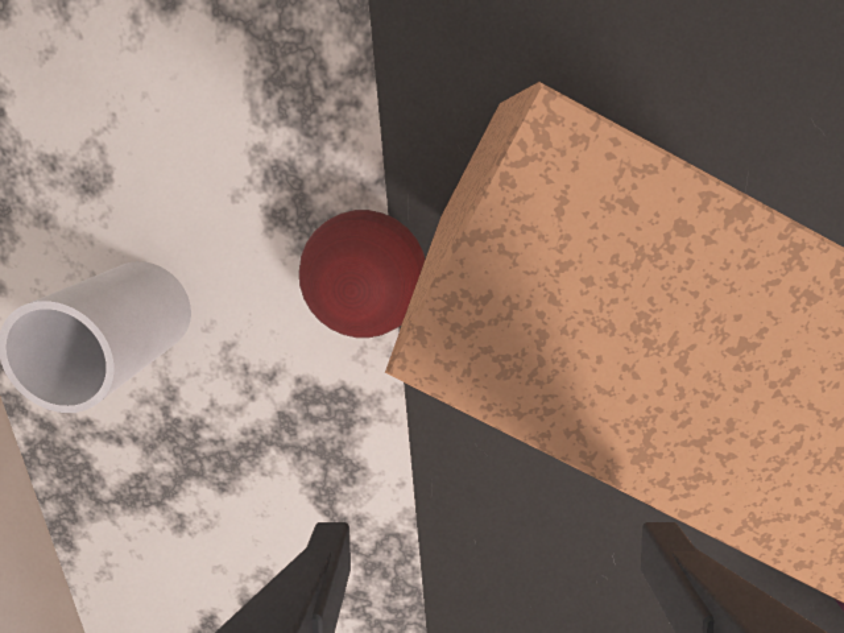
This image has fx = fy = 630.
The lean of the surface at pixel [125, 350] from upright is 0 deg.
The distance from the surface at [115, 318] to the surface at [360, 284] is 12.3 cm.
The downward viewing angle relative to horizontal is 72 deg.
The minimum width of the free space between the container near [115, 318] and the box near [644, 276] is 15.9 cm.
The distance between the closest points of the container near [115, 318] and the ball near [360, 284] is 8.3 cm.
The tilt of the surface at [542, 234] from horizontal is 0 deg.
